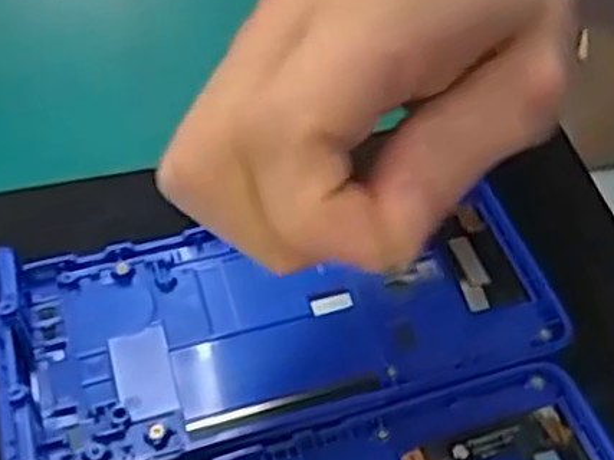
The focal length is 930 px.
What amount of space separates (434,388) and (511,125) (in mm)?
97

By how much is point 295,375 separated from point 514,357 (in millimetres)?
67

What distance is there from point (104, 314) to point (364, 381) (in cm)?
8.5

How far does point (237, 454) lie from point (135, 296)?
0.068 m

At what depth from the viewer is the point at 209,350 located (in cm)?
29.1

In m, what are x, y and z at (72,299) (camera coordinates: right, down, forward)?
(-0.074, 0.022, 0.302)

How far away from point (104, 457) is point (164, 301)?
5.7 centimetres

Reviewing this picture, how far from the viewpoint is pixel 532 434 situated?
10.34 inches

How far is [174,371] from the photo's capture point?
285mm

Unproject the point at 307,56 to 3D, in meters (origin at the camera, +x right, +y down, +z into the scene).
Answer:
(0.000, -0.035, 0.187)

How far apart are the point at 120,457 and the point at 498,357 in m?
0.114

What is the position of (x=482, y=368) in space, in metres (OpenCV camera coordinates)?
(0.053, 0.042, 0.279)

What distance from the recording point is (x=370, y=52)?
17.8cm

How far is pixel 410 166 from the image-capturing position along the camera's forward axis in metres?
0.195

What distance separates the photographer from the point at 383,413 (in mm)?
270

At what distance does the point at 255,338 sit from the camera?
11.56 inches

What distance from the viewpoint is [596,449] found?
0.265m

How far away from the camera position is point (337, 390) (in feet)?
0.914
